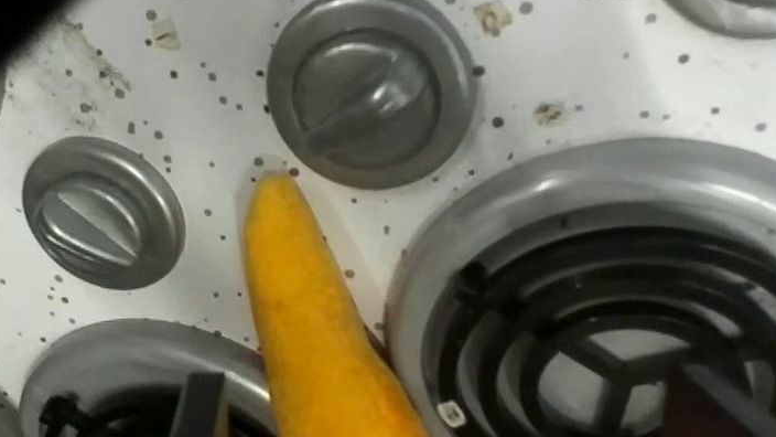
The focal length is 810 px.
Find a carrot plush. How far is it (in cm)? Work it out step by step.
Position in the image: (330, 371)
Edge pixels: (266, 372), (364, 323)
Span in pixels = √((364 - 266)² + (372 - 323)²) = 110 px
Physical span ≈ 3.3 cm
Depth = focal length × physical span / span in pixels = 810 × 3.3 / 110 = 24.3 cm
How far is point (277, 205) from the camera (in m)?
0.233
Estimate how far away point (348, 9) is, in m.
0.198
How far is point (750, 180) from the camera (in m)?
0.197
